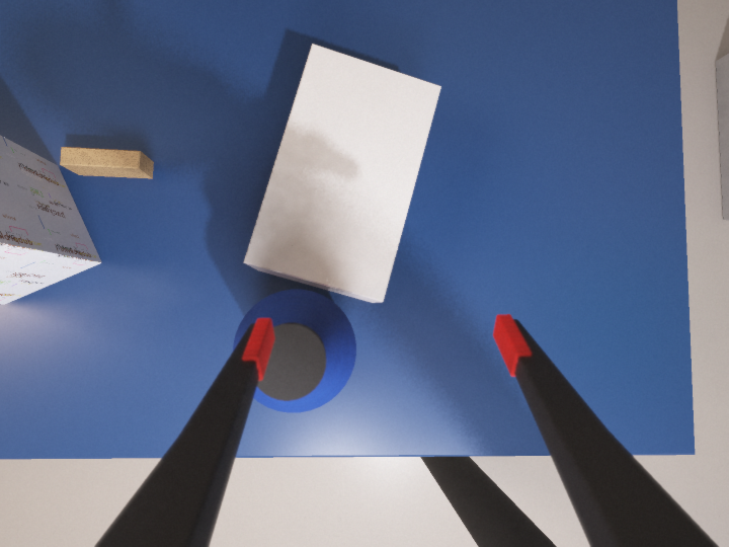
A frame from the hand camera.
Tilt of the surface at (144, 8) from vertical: 90°
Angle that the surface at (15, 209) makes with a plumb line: 0°
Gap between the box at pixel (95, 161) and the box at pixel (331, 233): 9.3 centimeters
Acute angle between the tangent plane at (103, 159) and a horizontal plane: 0°
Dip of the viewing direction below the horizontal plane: 82°
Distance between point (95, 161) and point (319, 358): 22.4 centimeters
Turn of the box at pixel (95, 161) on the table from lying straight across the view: 1°
